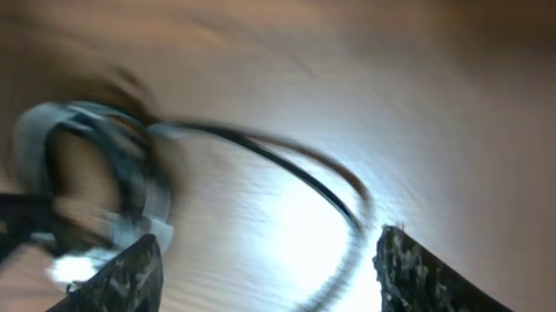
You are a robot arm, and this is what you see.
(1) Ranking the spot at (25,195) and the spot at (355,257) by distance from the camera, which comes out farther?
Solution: The spot at (25,195).
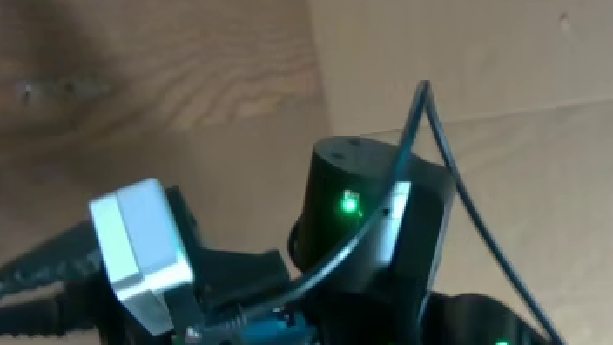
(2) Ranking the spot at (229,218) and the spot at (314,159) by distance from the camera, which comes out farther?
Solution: The spot at (229,218).
